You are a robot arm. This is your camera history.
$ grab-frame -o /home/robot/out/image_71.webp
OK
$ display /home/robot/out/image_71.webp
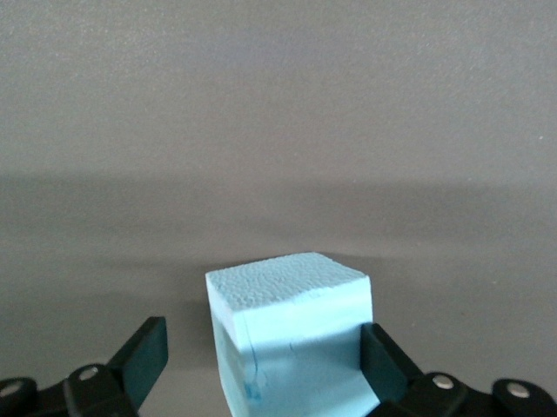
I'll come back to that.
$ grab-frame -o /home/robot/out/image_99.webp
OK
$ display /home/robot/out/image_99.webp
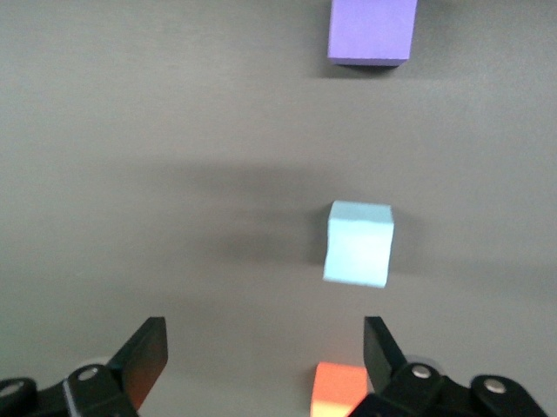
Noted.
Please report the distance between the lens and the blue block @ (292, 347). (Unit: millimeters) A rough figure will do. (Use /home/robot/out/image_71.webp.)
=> 133
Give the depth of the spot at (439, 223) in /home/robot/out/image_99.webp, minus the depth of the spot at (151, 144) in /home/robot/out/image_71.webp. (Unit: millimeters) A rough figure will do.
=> 177
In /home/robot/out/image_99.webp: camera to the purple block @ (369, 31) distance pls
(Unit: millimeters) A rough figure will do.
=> 256
